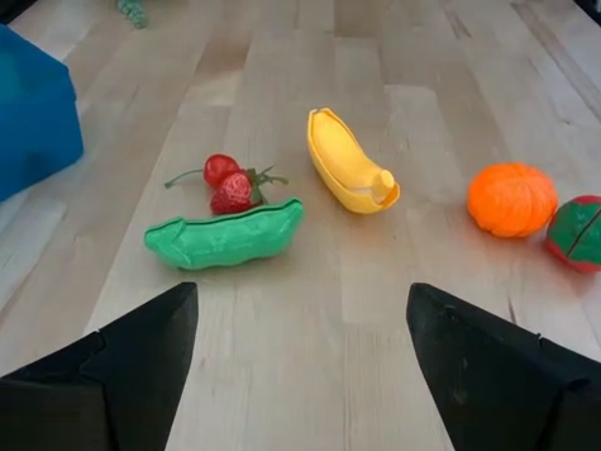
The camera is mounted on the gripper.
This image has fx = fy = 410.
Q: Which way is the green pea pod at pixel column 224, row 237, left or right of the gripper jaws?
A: Left
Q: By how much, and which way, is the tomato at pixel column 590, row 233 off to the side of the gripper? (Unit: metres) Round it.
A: Right 0.17 metres
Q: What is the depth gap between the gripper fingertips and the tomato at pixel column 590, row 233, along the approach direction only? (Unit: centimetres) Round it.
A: About 12 centimetres
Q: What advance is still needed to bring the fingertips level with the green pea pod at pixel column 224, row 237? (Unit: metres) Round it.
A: About 0.12 metres
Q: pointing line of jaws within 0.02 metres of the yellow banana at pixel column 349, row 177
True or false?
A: False
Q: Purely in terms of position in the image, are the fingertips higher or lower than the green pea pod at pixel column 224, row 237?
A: Lower
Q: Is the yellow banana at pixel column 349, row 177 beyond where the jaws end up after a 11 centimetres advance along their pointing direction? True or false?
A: True
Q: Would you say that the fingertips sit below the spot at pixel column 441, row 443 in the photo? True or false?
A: False
